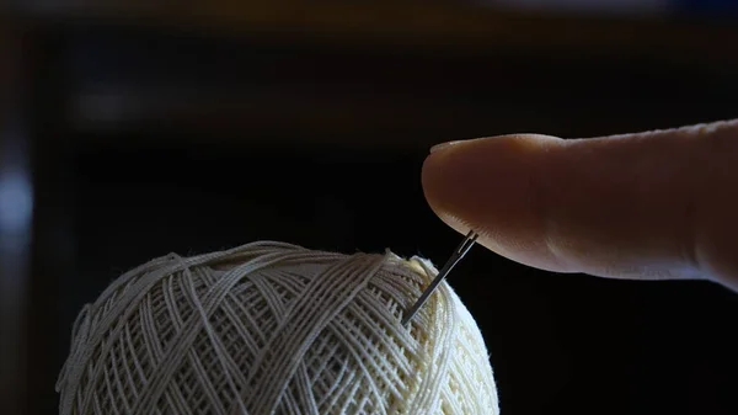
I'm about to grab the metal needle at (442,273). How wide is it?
1 mm.
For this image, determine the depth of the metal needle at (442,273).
133 mm.
